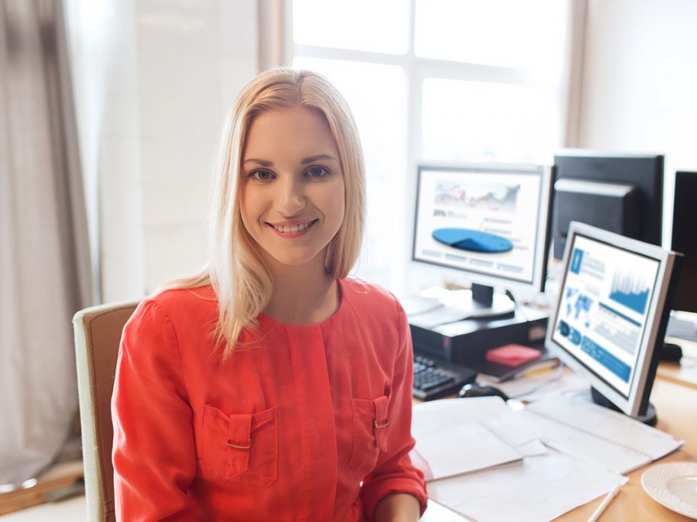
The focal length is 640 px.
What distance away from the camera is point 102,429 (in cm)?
101

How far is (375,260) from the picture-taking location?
3056 mm

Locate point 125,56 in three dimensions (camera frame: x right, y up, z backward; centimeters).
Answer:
(-73, 67, -210)

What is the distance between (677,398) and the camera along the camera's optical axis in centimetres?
155

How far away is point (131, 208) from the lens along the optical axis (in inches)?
86.3

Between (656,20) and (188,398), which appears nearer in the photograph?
(188,398)

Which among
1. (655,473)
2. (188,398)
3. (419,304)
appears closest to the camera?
(188,398)

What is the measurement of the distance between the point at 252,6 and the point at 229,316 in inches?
66.8

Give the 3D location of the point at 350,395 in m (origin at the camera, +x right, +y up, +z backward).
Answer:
(0.00, -0.22, -1.03)

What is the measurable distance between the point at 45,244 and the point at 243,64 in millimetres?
949

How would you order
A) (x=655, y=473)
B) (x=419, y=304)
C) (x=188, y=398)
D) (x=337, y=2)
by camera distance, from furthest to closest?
(x=337, y=2), (x=419, y=304), (x=655, y=473), (x=188, y=398)

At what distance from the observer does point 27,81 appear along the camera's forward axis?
217cm

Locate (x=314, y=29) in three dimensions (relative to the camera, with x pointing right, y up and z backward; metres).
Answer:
(-0.14, 0.98, -2.69)

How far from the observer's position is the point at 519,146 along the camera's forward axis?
3473 millimetres

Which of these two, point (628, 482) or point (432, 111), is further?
point (432, 111)

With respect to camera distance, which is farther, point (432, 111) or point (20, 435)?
point (432, 111)

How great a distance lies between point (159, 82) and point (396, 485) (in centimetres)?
156

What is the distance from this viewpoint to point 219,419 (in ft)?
3.00

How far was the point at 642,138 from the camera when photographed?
329 centimetres

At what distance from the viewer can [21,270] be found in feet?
7.34

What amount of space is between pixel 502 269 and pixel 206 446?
1.16 m

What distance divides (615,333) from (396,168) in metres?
1.87

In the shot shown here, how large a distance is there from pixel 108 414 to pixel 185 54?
1458mm
